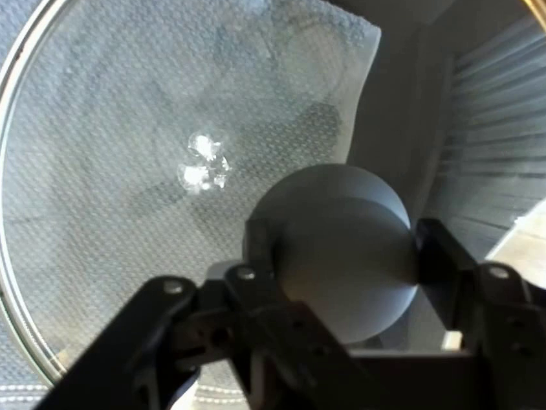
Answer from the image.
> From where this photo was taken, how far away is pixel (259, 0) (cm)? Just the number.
26.9
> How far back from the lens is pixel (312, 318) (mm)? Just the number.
98
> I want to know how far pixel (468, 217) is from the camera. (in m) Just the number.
0.278
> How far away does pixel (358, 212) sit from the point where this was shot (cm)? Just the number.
16.0
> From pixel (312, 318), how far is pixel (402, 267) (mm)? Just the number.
71
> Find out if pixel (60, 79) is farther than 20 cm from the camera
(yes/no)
yes
